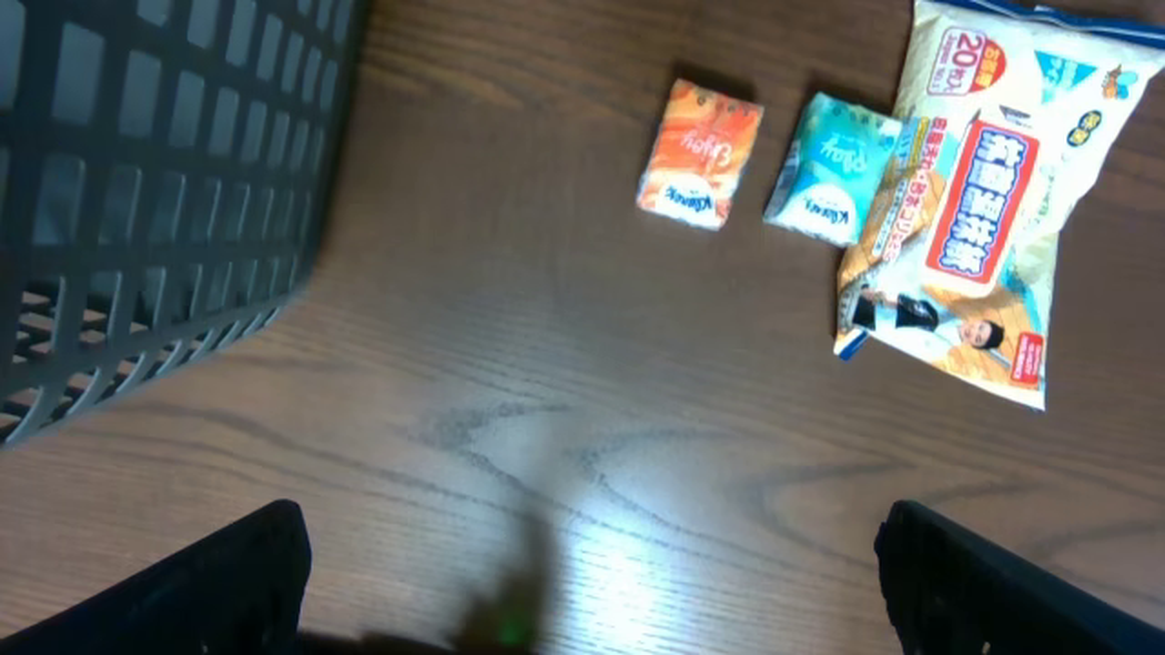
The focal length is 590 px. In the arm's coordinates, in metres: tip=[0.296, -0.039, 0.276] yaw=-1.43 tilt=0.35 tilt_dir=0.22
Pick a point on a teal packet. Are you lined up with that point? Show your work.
Teal packet: at (847, 137)
Going straight down, the gripper lands at: (598, 334)
Offset right in the picture ≈ 0.137 m
Offset up in the picture ≈ 0.116 m
Picture right, in the arm's axes = (cos(yaw), sin(yaw)) = (cos(-1.43), sin(-1.43)) = (0.140, -0.990)
Picture up, in the arm's axes = (-sin(yaw), cos(yaw)) = (0.990, 0.140)
Move = offset right * picture right + offset up * picture up = 0.137 * (0.140, -0.990) + 0.116 * (0.990, 0.140) = (0.134, -0.119) m
New position = tip + move = (0.296, -0.039) + (0.134, -0.119) = (0.430, -0.158) m
Distance to move = sqrt(0.134^2 + (-0.119)^2) = 0.179 m
Lined up (within 0.02 m)? 0.179 >= 0.02, so no
